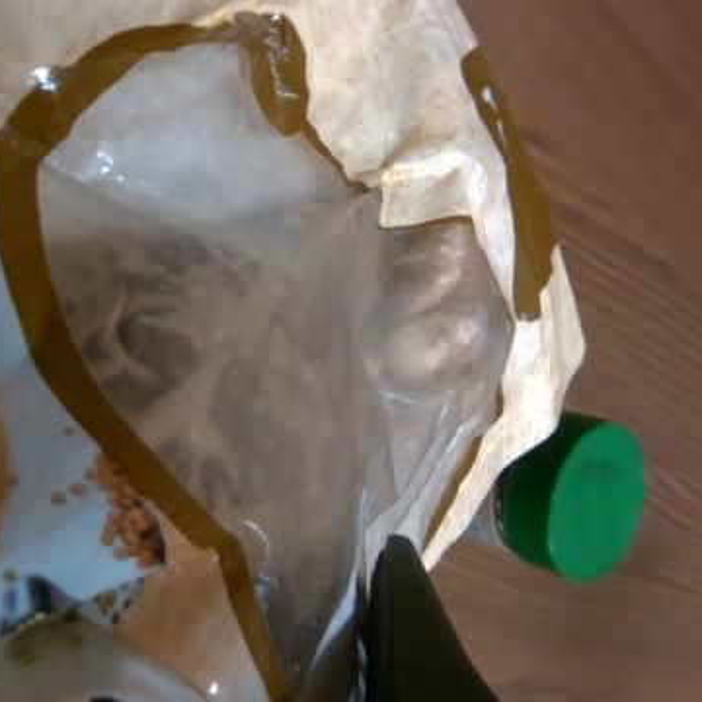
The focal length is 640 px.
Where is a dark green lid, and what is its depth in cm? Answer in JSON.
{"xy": [574, 486], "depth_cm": 24.6}
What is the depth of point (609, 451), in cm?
25.4
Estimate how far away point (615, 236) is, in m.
0.378
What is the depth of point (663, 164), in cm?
39.7
